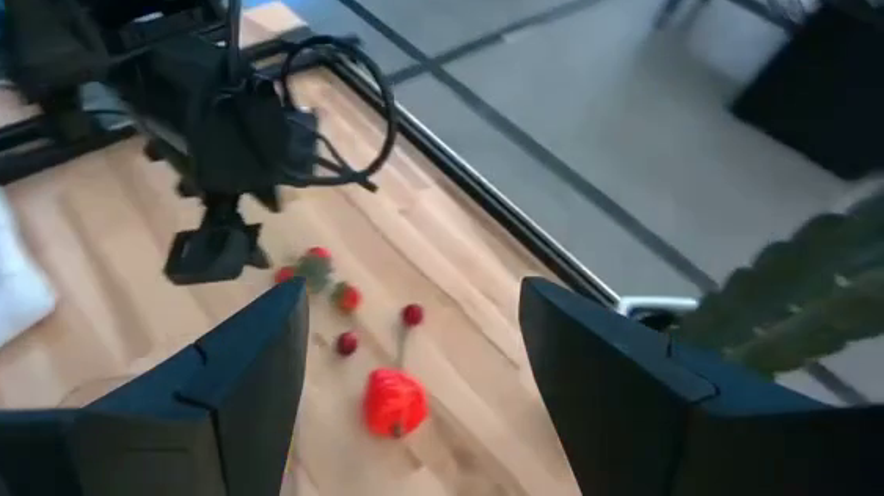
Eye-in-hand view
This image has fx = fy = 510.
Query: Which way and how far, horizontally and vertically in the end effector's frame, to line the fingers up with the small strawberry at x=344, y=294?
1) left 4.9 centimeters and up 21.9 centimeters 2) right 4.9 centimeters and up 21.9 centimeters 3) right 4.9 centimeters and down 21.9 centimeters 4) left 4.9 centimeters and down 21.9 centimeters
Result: 4)
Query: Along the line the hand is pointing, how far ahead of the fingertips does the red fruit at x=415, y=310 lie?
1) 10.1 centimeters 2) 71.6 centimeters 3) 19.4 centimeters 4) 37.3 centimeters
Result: 4)
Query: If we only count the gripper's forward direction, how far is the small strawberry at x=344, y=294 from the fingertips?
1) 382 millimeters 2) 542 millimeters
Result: 1)
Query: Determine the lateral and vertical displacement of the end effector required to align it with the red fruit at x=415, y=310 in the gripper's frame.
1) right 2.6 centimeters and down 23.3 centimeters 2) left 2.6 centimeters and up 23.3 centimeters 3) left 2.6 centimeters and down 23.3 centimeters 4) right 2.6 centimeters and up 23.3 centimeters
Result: 1)
